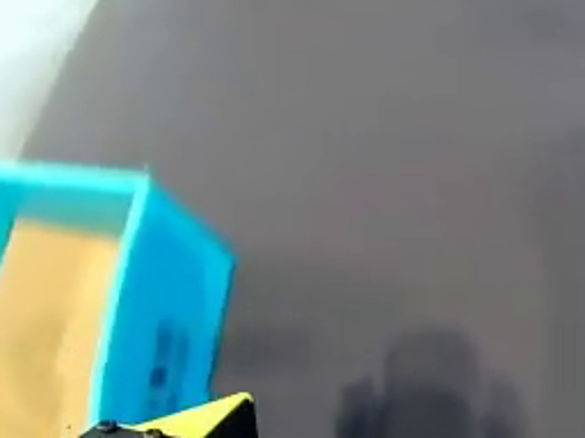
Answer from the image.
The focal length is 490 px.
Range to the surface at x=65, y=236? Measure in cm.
46.3 cm
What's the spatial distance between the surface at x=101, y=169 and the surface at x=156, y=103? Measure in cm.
9.0 cm
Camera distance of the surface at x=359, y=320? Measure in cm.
36.3 cm
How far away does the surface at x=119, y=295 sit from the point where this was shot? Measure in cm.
26.2 cm
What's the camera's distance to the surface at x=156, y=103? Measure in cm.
50.1 cm
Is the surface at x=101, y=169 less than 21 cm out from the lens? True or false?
False
